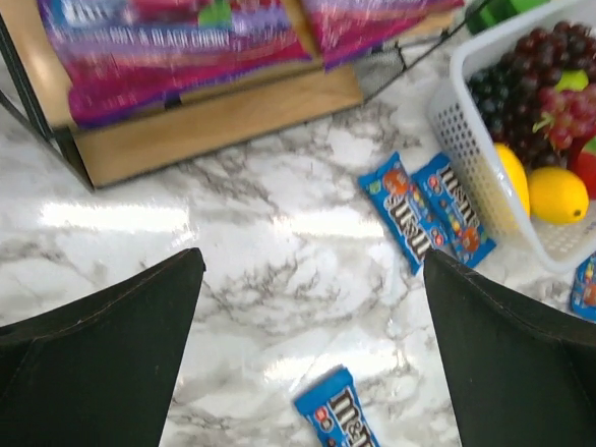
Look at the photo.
right or left: to end up in the horizontal centre of the frame, which way does the round yellow fruit at <559, 198> move?
Answer: left
To get to the round yellow fruit at <559, 198>, must the blue packet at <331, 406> move right or left in the picture?
Answer: right
Which way in the image, up or down, should the robot move the round yellow fruit at <559, 198> to put it at the blue packet?
Answer: down
So if the arm pushes the gripper 1 cm forward, do the fingertips end up past the blue packet or not? Reply YES or NO.
Answer: NO
